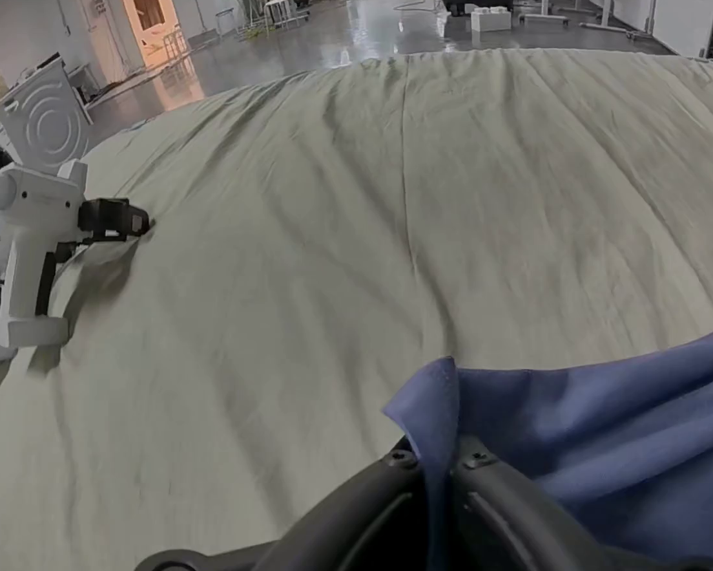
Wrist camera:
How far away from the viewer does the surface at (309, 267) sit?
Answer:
0.288 meters
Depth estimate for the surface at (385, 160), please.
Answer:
0.368 meters
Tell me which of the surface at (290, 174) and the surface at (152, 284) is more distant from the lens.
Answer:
the surface at (290, 174)
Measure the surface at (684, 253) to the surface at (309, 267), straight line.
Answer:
0.301 meters
